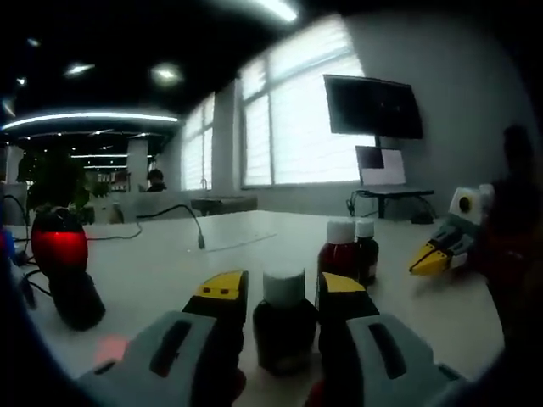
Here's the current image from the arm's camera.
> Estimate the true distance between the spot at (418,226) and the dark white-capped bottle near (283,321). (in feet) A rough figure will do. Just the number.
2
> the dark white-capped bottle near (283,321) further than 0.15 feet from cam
Yep.
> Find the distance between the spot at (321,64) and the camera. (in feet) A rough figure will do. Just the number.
4
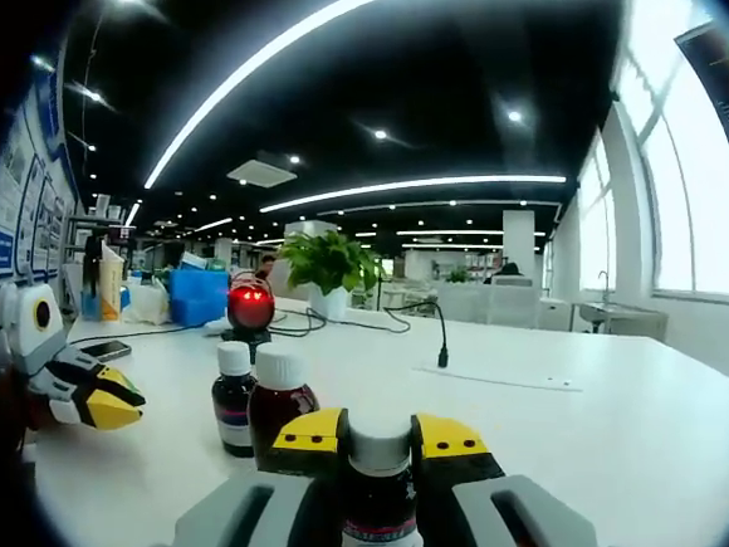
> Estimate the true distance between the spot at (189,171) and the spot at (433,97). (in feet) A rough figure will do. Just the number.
14
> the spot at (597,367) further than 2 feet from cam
Nope.
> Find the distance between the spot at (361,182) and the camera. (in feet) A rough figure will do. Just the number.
15
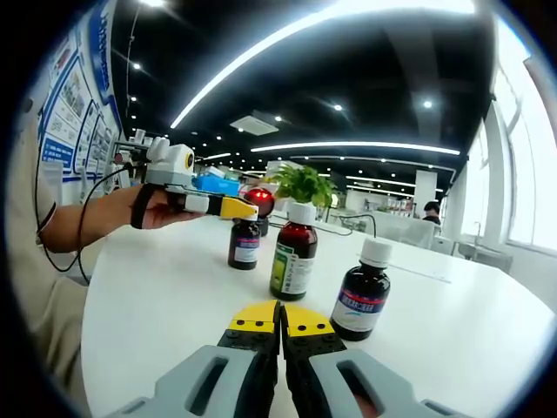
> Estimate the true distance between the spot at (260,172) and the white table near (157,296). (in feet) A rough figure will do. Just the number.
17
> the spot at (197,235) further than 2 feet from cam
Nope.
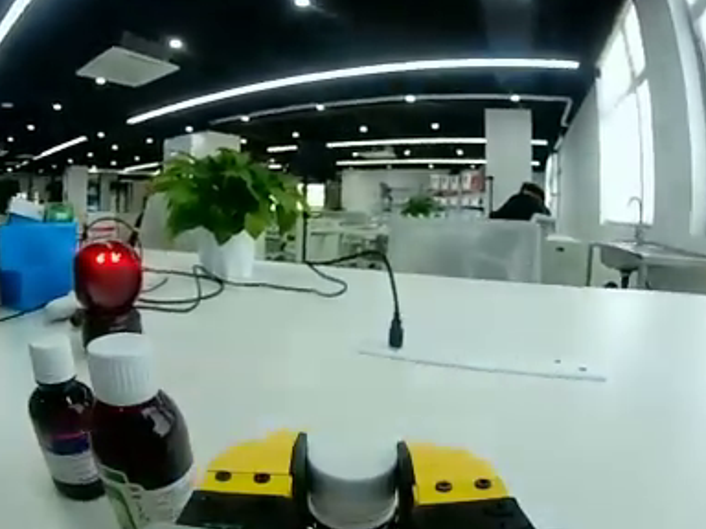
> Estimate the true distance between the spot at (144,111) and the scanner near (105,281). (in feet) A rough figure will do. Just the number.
18
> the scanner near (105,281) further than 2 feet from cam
Nope.
